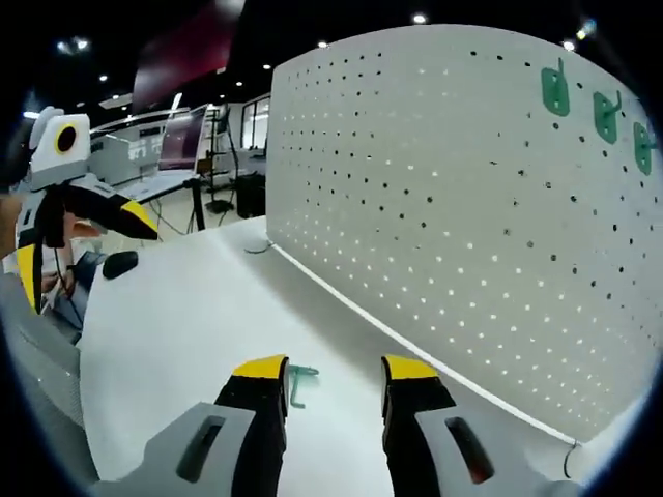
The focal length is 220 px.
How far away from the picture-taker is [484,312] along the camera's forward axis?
16.9cm

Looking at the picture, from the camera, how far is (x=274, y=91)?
302 millimetres

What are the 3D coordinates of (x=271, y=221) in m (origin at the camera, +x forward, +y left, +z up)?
(0.418, 0.125, 0.070)

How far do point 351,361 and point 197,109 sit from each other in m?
0.814

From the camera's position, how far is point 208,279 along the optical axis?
327 mm

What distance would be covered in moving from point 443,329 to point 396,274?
8.3 centimetres

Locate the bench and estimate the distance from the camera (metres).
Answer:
(176,343), 0.205 metres

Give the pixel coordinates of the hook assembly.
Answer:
[301, 370]

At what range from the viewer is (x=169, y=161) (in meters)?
0.593

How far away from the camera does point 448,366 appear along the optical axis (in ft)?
0.693

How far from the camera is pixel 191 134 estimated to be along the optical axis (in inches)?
20.42

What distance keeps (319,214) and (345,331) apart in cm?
16.4

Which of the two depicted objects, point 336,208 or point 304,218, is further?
point 304,218

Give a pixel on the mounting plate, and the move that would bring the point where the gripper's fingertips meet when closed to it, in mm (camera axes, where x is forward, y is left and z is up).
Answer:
(465,186), offset (28, -100, 115)

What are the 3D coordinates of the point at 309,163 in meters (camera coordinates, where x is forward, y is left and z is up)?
(0.292, 0.037, 0.133)

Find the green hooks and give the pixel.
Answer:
(596, 105)

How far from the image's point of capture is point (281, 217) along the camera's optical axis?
389 millimetres

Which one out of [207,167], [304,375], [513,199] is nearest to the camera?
[513,199]

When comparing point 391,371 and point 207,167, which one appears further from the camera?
point 207,167

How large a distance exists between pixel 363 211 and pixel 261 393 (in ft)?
0.713

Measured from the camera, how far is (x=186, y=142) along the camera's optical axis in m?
0.533
